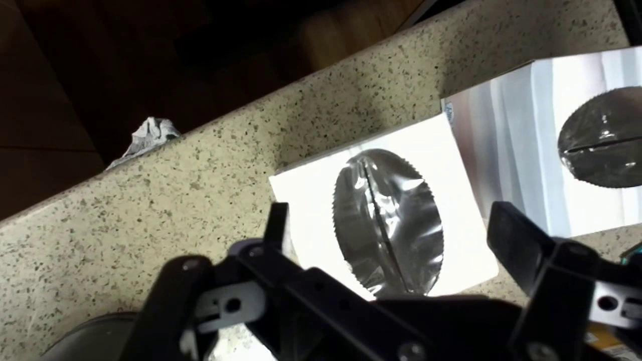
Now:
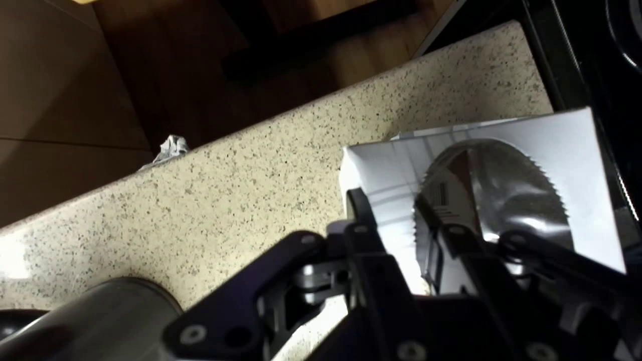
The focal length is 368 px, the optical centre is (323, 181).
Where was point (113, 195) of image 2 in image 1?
[84, 201]
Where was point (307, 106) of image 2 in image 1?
[347, 60]
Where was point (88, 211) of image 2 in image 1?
[46, 228]
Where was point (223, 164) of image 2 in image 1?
[241, 144]
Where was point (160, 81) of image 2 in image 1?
[101, 71]
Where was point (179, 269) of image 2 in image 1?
hidden
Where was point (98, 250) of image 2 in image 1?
[68, 281]
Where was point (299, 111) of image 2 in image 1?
[337, 67]
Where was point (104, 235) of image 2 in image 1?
[75, 259]
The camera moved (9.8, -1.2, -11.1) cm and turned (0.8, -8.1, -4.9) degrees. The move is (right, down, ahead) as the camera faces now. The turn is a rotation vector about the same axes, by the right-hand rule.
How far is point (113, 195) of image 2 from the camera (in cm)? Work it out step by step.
Same point in image 1: (84, 201)
Lens distortion: small
With the camera's turn undone = (84, 201) rotated by (-0.8, 8.1, 4.9) degrees = (151, 188)
Shift in x = 151 - 113 = 38 px
Pixels from centre = 151 - 323 = -172 px
Depth = (focal length × move right - pixels from centre × move ahead) / shift = (368 × 9.8 - (-172) × (-11.1)) / 38 = (3606.4 - 1909.2) / 38 = 1697.2 / 38 = 44.7 cm
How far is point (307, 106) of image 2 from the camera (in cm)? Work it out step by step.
Same point in image 1: (347, 60)
Lens distortion: small
With the camera's turn undone = (347, 60) rotated by (-0.8, 8.1, 4.9) degrees = (410, 68)
Shift in x = 410 - 307 = 103 px
Pixels from centre = 410 - 323 = 87 px
Depth = (focal length × move right - pixels from centre × move ahead) / shift = (368 × 9.8 - 87 × (-11.1)) / 103 = (3606.4 - (-965.7)) / 103 = 4572.1 / 103 = 44.4 cm
